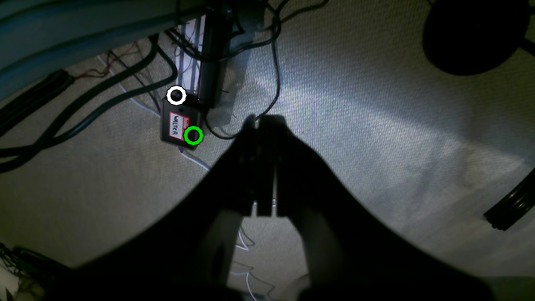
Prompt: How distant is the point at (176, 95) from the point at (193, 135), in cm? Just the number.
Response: 10

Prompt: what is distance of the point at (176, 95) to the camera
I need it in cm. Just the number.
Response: 53

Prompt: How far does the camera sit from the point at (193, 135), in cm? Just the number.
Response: 56

